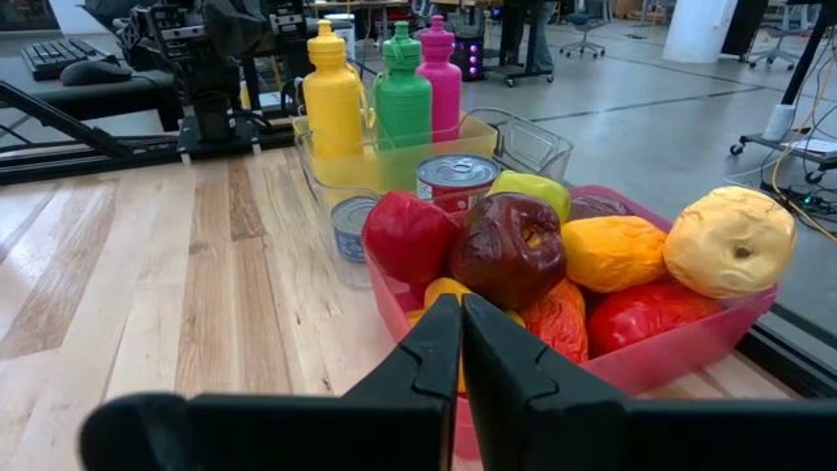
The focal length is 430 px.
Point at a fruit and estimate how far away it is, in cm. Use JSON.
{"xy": [730, 241], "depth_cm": 26.8}
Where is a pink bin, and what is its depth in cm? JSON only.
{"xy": [646, 365], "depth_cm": 27.6}
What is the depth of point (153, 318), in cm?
36.3
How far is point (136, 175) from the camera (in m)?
0.627
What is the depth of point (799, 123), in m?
2.943
